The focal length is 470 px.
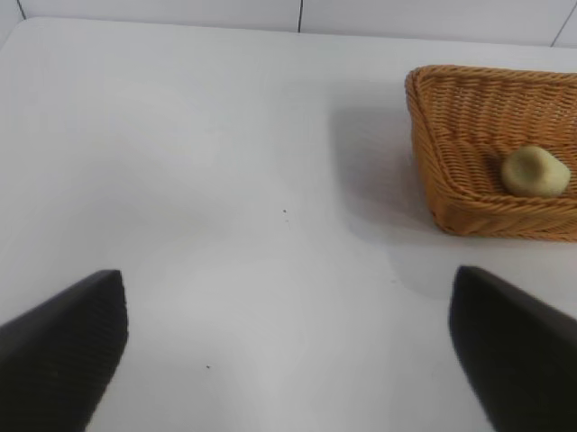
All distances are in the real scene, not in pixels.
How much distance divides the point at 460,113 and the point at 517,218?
181 mm

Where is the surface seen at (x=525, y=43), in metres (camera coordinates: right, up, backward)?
(0.353, 0.246, -0.718)

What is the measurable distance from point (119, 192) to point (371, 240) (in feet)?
0.835

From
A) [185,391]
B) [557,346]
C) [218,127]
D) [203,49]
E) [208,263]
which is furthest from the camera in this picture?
[203,49]

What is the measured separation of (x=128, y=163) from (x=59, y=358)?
0.426 meters

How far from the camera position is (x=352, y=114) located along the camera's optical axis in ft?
1.878

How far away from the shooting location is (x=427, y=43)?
0.690m

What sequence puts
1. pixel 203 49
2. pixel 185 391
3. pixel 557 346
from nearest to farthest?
pixel 557 346 < pixel 185 391 < pixel 203 49

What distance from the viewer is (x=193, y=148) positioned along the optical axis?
514mm

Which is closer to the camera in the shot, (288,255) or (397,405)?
(397,405)

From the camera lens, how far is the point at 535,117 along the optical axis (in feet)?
1.757

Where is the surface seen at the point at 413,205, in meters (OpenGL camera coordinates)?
(0.124, -0.002, -0.487)

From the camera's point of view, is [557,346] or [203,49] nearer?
[557,346]

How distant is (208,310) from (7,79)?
400 mm

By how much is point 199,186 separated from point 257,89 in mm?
175

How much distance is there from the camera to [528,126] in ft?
1.773

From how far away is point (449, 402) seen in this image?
0.358 meters

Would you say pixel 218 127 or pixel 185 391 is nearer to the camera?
pixel 185 391

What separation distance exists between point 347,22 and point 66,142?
1.379 feet

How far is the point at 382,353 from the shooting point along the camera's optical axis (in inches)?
14.93

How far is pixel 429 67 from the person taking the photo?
498mm

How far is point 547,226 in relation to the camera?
0.417 m

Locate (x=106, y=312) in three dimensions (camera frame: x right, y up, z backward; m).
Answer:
(-0.044, -0.026, -0.111)
